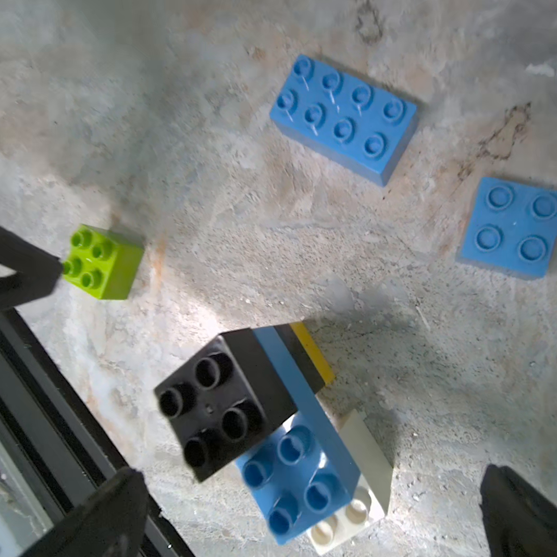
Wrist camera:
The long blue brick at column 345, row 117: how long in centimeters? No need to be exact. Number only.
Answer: 6
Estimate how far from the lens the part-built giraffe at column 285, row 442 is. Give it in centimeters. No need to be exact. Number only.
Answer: 12
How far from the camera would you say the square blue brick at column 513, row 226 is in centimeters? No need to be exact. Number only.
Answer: 14
